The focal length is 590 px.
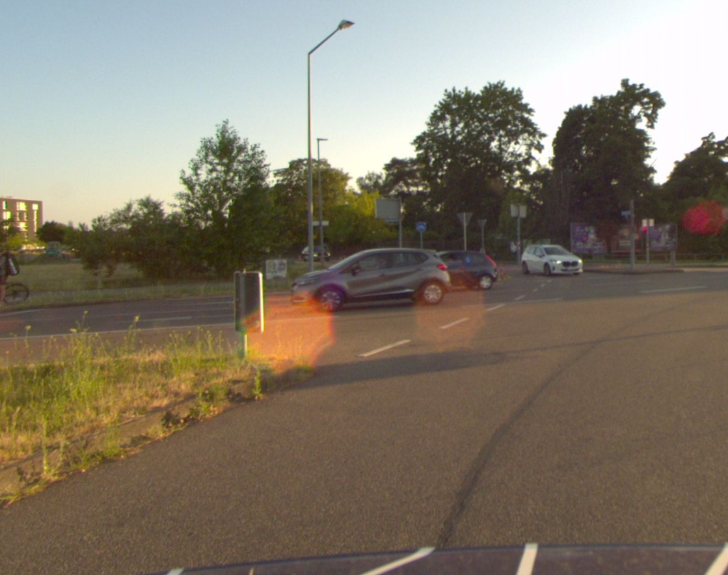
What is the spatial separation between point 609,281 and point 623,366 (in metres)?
17.2

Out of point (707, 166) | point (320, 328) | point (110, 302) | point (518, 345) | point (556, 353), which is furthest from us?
point (707, 166)

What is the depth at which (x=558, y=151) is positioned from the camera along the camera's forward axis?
172 feet

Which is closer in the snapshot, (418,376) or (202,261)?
(418,376)

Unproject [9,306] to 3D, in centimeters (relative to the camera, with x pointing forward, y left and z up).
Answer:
(2202, 1020, -49)

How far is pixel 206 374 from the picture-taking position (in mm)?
7865

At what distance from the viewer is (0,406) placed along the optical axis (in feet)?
22.8

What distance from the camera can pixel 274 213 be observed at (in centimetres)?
3279

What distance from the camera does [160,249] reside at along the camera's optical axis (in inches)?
1186

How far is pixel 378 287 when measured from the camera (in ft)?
51.3

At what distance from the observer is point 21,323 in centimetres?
1817

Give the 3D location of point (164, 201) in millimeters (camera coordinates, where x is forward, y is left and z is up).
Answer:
(31149, 8630, 4062)

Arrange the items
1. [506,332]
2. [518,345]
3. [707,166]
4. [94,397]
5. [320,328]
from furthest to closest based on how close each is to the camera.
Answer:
[707,166] → [320,328] → [506,332] → [518,345] → [94,397]

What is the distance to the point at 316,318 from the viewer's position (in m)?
15.4

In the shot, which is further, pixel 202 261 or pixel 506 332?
pixel 202 261

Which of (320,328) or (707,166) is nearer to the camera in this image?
(320,328)

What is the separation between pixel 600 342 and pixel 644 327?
1782 millimetres

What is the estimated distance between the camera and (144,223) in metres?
32.2

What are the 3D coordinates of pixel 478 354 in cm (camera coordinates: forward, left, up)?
(893, -178, -102)

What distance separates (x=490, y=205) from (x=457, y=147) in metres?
7.40

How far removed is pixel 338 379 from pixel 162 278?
25360mm

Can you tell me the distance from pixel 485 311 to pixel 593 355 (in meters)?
6.57

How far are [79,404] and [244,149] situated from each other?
27.2 metres
